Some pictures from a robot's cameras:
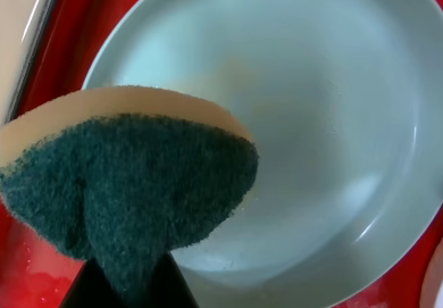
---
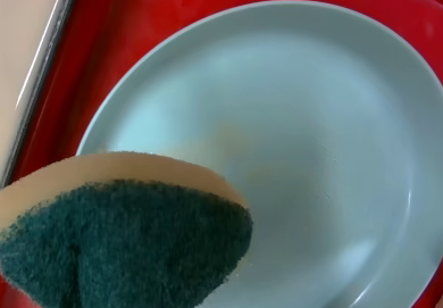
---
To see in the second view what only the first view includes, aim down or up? down
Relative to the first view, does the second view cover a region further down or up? up
